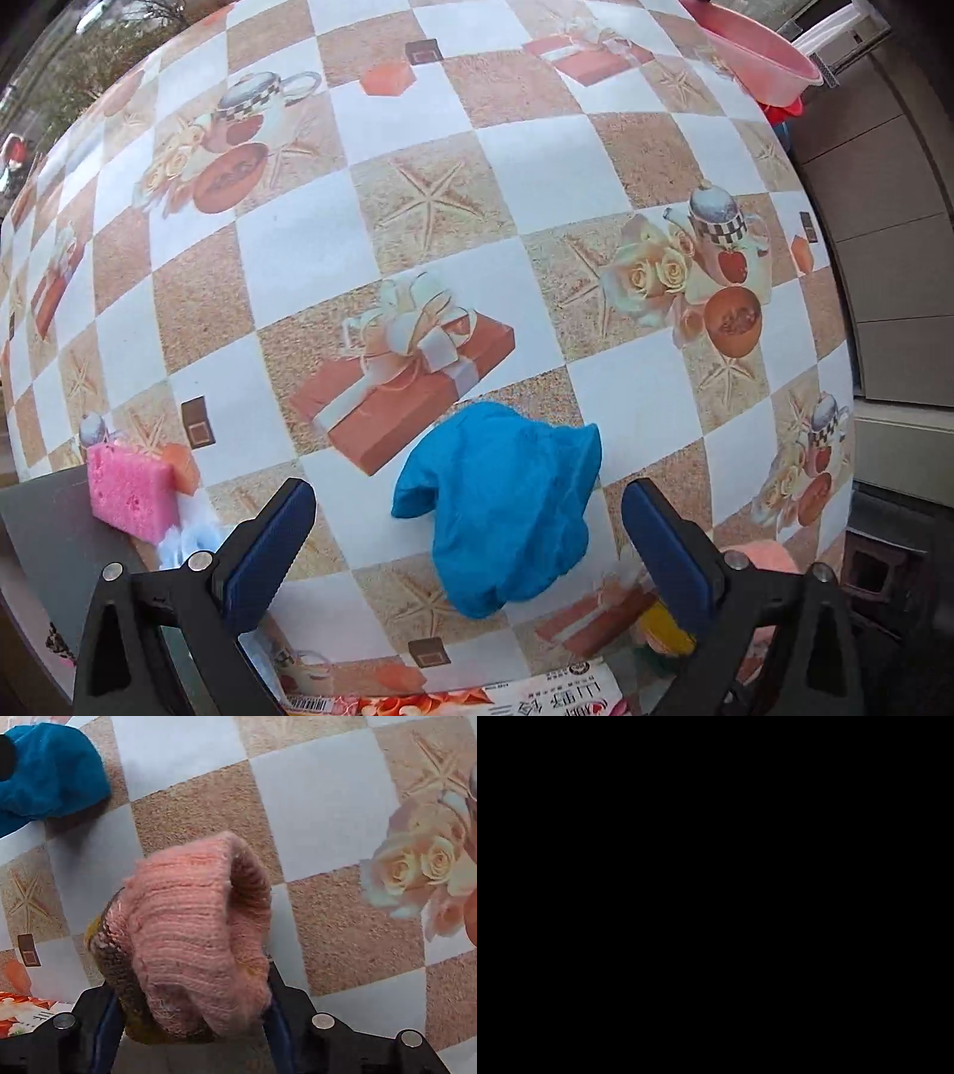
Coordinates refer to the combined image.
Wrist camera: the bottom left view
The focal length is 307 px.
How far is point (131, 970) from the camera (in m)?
0.088
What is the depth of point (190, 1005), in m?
0.079
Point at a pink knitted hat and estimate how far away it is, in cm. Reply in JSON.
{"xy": [196, 937], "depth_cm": 6.9}
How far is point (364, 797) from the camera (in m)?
0.123
